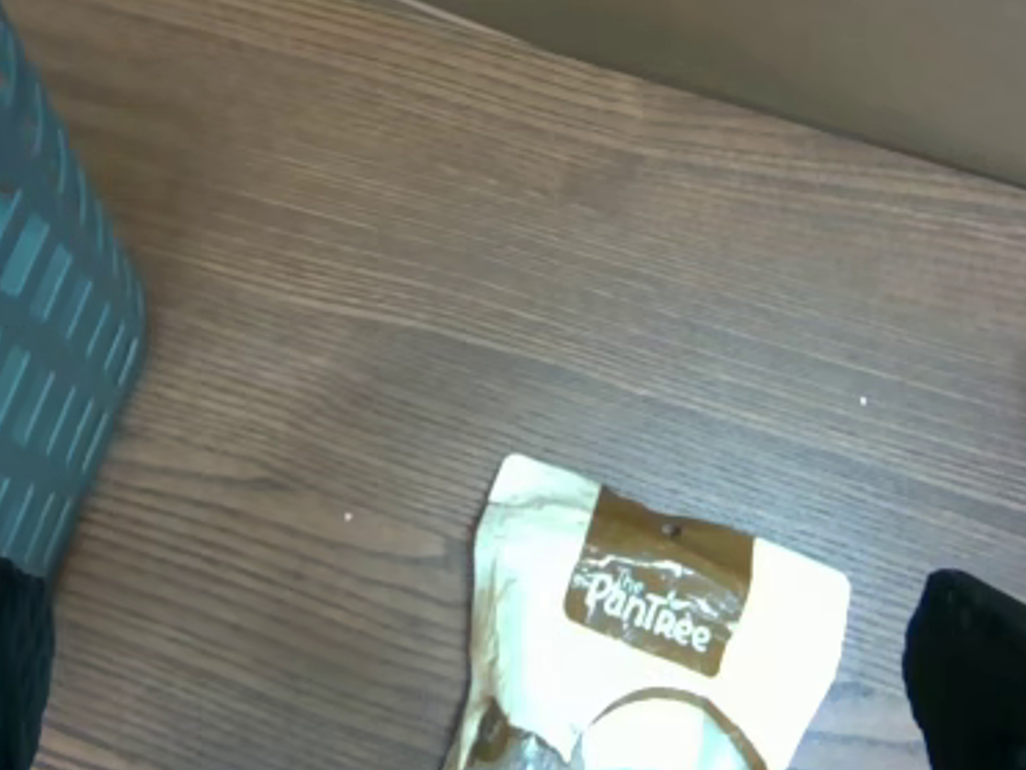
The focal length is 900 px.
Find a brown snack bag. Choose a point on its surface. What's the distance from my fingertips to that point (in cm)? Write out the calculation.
Where the fingertips would meet: at (460, 612), depth ≈ 9.5 cm
Brown snack bag: at (660, 625), depth ≈ 35.6 cm
Forward = object depth - fingertip depth = 35.6 - 9.5 = 26.1 cm
Right of the fingertips ≈ 7.7 cm
Down from the fingertips ≈ 9.8 cm
Straight-line distance = √(forward² + right² + down²) = √(26.1² + 7.7² + 9.8²) = 28.9 cm
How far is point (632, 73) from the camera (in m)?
0.479
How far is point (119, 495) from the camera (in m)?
0.395
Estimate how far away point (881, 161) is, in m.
0.460
